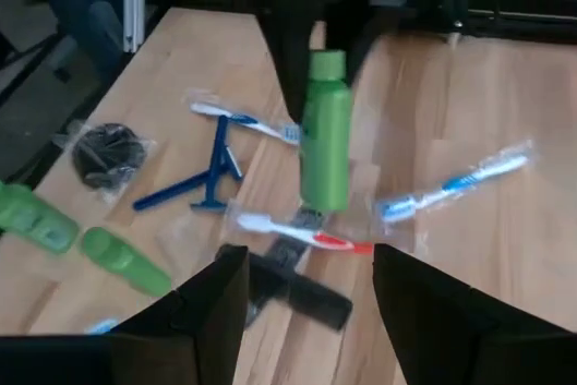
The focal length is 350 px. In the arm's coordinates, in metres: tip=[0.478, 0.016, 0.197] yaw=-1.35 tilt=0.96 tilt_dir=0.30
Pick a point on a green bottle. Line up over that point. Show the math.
Green bottle: pixel (325, 130)
Spot straight below the gripper: (324, 361)
Gap right in the picture ≈ 0.009 m
Gap up in the picture ≈ 0.105 m
Picture right, in the arm's axes = (cos(yaw), sin(yaw)) = (cos(-1.35), sin(-1.35)) = (0.219, -0.976)
Picture up, in the arm's axes = (-sin(yaw), cos(yaw)) = (0.976, 0.219)
Move = gap right × picture right + gap up × picture up = 0.009 × (0.219, -0.976) + 0.105 × (0.976, 0.219) = (0.104, 0.014) m
New position = tip + move = (0.478, 0.016) + (0.104, 0.014) = (0.582, 0.030) m
Length of the move = √(0.104² + 0.014²) = 0.105 m
Lined up to begin with (within 0.02 m)? 0.105 ≥ 0.02, so no
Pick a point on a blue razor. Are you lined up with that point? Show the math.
Blue razor: pixel (204, 179)
Spot straight below the gripper: (324, 361)
Gap right in the picture ≈ -0.113 m
Gap up in the picture ≈ 0.172 m
Picture right, in the arm's axes = (cos(yaw), sin(yaw)) = (cos(-1.35), sin(-1.35)) = (0.219, -0.976)
Picture up, in the arm's axes = (-sin(yaw), cos(yaw)) = (0.976, 0.219)
Move = gap right × picture right + gap up × picture up = -0.113 × (0.219, -0.976) + 0.172 × (0.976, 0.219) = (0.143, 0.148) m
New position = tip + move = (0.478, 0.016) + (0.143, 0.148) = (0.621, 0.164) m
Length of the move = √(0.143² + 0.148²) = 0.206 m
Lined up (within 0.02 m)? 0.206 ≥ 0.02, so no
